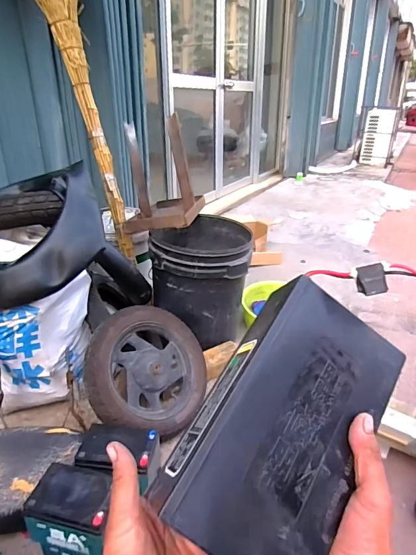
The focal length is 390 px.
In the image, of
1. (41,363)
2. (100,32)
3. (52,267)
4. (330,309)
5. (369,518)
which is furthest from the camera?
(100,32)

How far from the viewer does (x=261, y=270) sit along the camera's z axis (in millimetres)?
2093

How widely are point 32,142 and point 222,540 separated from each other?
1.459 meters

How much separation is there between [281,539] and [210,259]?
0.909 m

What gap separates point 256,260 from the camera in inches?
84.65

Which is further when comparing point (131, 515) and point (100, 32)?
point (100, 32)

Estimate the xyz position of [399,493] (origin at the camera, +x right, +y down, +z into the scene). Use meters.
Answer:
(0.468, 0.528, 0.961)

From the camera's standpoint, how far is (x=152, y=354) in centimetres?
110.1

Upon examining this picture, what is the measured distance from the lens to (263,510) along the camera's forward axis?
0.313m

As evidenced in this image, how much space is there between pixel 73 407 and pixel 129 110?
4.015ft

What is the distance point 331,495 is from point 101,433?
613mm

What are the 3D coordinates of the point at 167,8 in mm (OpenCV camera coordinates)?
(-237, -1567, 2285)

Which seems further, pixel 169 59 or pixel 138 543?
pixel 169 59

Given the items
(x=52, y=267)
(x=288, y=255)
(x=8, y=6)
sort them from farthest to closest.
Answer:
1. (x=288, y=255)
2. (x=8, y=6)
3. (x=52, y=267)

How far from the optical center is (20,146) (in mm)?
1372

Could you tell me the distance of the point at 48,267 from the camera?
2.942 ft

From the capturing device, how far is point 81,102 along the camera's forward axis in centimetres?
128.7

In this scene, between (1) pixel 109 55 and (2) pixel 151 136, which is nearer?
(1) pixel 109 55

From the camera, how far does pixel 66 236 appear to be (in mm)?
922

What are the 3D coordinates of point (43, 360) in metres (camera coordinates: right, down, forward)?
(-0.429, 0.217, 1.023)

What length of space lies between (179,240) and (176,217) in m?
0.253

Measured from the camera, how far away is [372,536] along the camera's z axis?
1.013 ft

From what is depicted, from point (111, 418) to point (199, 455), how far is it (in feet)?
2.277
